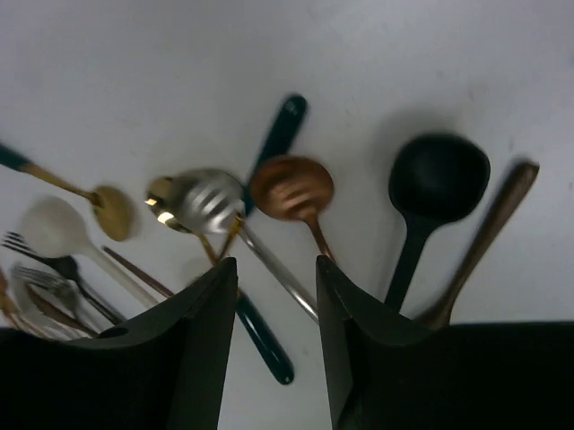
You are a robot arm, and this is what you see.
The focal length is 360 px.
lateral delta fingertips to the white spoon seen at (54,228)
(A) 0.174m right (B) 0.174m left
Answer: B
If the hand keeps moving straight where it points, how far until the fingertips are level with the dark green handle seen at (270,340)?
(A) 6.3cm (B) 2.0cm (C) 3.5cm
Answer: B
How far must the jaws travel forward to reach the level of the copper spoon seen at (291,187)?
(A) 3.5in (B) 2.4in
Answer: B
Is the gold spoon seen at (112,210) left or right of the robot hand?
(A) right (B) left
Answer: B
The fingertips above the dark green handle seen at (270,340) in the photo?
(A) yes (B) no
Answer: A
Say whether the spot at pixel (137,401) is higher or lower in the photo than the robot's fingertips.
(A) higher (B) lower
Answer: B
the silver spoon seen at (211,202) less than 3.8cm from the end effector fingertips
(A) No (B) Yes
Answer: A
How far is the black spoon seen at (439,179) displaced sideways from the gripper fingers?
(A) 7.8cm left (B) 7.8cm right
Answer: B
